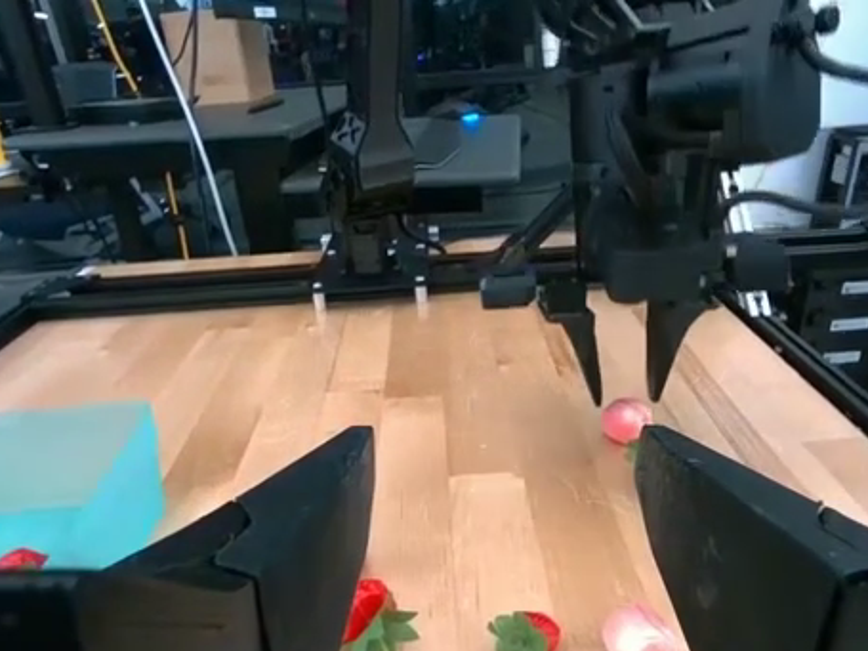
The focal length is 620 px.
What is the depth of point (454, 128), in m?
1.205
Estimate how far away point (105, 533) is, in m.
0.303
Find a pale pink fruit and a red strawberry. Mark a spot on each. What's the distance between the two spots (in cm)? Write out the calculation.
Pale pink fruit: pixel (628, 413), depth ≈ 40.8 cm
Red strawberry: pixel (527, 630), depth ≈ 26.6 cm
Offset across the image ≈ 11.5 cm
Depth offset = 40.8 − 26.6 = 14.2 cm
Straight-line distance = √(offset across the image² + depth offset²) = √(11.5² + 14.2²) = 18.3 cm
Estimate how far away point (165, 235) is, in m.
2.443
